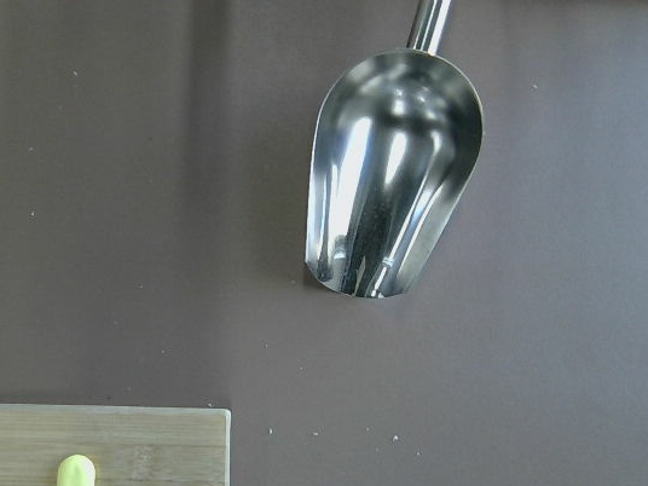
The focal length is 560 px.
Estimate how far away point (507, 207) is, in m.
0.361
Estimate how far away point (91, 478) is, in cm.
33.8
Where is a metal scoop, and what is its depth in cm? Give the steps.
Location: (393, 183)
Endpoints: (315, 136), (476, 159)
Apparent size = sqrt((476 - 315)^2 + (159 - 136)^2) = 163 px
Actual size: about 9.5 cm
Depth = focal length * actual size / apparent size = 560 * 9.5 / 163 = 32.6 cm
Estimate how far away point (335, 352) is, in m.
0.361
